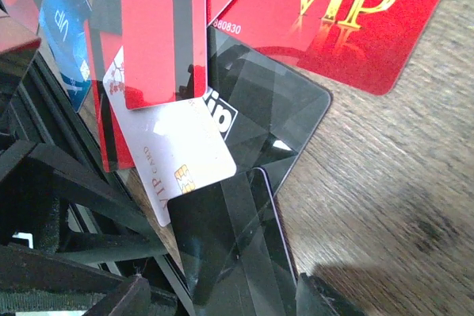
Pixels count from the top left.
Question: How big a vertical shift, in the gripper's own frame, aims the gripper at the red credit card @ (355, 39)?
Answer: up: 7.1 cm

Question: Fingertips to the blue VIP credit card @ (66, 11): how far?
Answer: 19.1 cm

Question: How far does the hand have to reach forward to get level with the red credit card @ (355, 39)?
Answer: 1.6 cm

Question: How much do the fingers need to go left or right to get in line with the red credit card @ (355, 39)?
Answer: right: 3.4 cm

